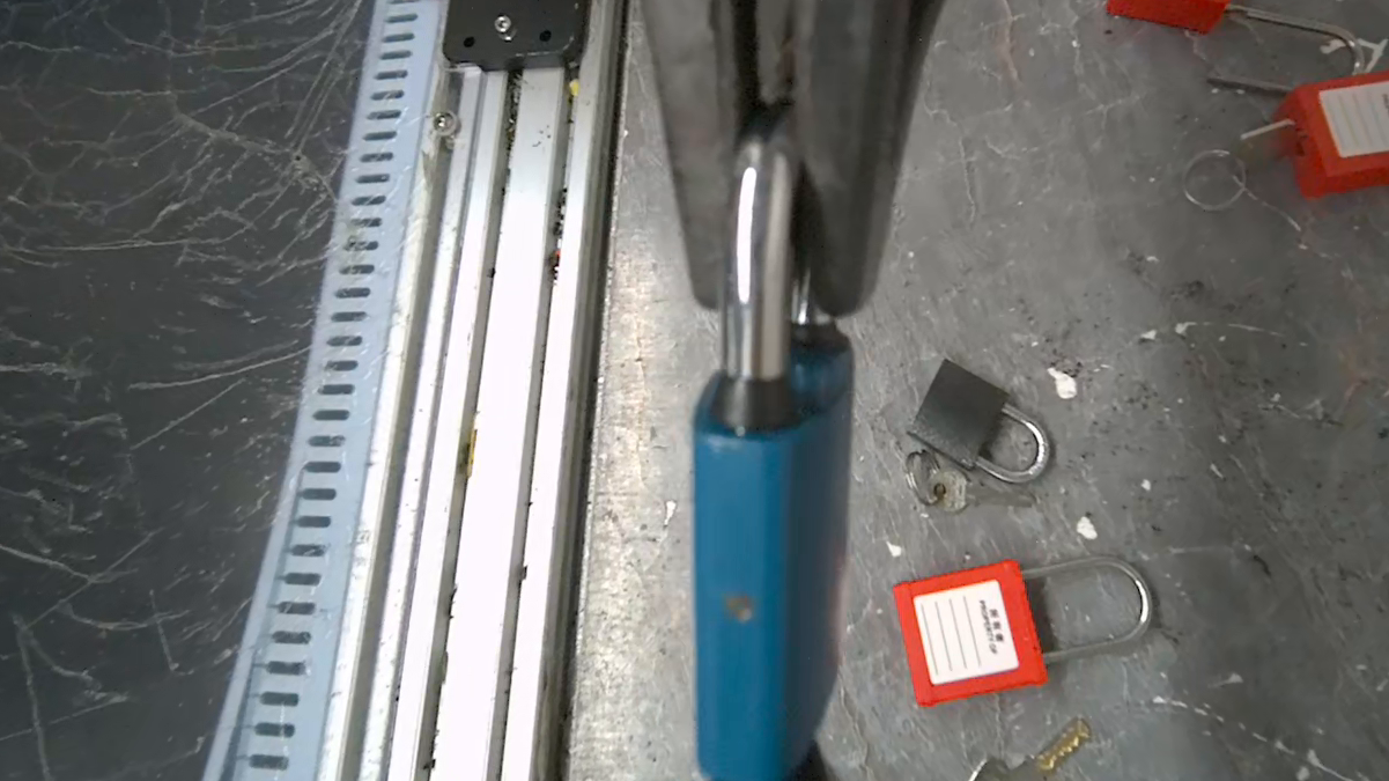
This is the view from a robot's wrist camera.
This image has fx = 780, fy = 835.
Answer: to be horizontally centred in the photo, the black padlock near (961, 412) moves left.
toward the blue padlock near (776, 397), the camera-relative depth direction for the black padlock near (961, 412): closer
